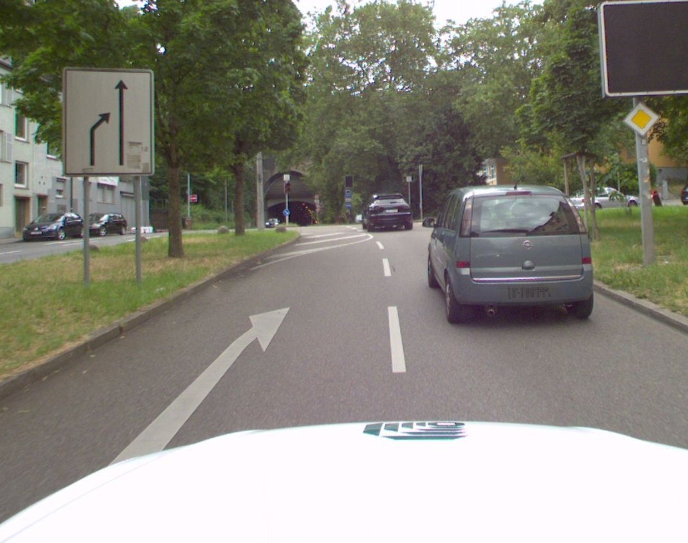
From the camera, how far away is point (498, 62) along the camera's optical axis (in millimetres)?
43566

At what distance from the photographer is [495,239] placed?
6266 mm

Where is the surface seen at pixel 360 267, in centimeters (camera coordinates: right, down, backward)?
(41, -11, -1269)

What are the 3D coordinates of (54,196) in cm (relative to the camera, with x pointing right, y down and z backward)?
(-1792, -490, -4071)

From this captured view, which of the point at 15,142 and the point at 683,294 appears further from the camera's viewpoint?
the point at 15,142

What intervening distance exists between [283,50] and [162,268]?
5.02 m

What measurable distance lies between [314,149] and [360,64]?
12.6m

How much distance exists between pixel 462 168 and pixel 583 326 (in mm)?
41154

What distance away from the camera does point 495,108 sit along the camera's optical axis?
145ft

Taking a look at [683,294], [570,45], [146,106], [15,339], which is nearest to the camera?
[15,339]

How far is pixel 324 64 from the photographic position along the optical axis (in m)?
48.8

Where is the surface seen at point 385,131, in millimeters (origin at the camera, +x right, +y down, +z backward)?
(3500, -11198, -48924)

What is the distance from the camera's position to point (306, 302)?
29.8 ft

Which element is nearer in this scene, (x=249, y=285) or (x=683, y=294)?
(x=683, y=294)

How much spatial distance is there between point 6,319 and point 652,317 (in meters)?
7.36

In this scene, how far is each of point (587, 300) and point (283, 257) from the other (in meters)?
10.3

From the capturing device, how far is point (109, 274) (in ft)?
40.9

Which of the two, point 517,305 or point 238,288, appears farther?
point 238,288

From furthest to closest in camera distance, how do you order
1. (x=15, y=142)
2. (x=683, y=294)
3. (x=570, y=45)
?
(x=15, y=142)
(x=570, y=45)
(x=683, y=294)

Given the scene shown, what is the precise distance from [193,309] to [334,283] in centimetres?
268

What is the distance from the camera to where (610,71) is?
9.32 m

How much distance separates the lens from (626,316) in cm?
706

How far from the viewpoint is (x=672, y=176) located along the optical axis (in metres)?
54.5
